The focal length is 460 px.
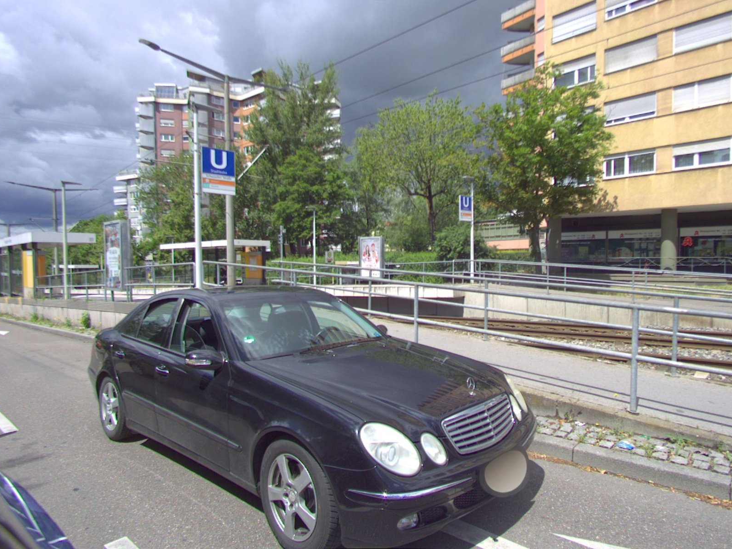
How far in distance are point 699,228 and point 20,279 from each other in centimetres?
3479

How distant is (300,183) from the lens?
48.8 metres

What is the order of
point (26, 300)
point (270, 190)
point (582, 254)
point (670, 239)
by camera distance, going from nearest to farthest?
point (26, 300) < point (670, 239) < point (582, 254) < point (270, 190)

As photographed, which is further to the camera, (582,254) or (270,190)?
(270,190)

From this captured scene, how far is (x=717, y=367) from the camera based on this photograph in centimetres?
692

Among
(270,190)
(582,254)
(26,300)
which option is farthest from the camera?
(270,190)

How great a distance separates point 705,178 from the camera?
20.9 meters

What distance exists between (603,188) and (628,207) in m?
1.63

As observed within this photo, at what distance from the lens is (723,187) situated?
2044cm

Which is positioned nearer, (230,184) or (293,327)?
(293,327)

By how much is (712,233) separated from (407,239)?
31.2m

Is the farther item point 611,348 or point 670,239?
point 670,239

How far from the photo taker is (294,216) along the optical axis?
48.1m

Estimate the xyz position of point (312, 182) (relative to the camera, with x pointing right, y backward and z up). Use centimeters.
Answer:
(-615, -5313, 1036)

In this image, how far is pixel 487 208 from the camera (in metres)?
26.9

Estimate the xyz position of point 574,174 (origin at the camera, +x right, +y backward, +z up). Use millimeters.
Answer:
(10153, -21845, 4734)

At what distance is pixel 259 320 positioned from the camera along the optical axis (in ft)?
15.5

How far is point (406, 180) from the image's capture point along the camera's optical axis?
35.7 metres

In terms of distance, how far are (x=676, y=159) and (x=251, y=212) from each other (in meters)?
40.7

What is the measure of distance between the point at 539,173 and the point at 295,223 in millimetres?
29666

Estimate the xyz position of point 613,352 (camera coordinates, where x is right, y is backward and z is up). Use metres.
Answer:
(4.41, -7.98, -1.35)

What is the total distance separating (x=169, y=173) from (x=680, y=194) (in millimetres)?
60708

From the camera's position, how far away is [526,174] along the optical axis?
22.3 m
